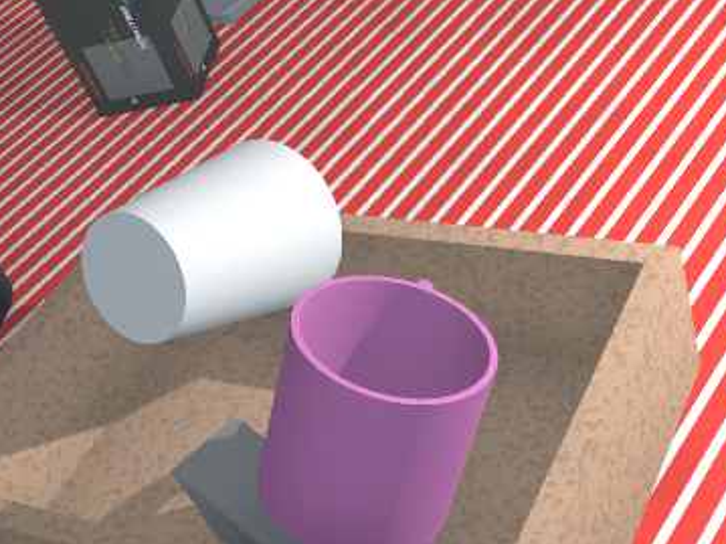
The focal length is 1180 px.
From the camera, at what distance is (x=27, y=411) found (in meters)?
0.585

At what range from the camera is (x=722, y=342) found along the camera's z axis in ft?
1.773

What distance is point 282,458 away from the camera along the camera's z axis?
44.3cm

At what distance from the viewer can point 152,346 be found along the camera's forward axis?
652 millimetres

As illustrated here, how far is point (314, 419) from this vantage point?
0.422 m

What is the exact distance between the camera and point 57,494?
60.4 cm

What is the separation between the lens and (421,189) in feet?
2.306

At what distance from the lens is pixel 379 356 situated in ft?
1.602
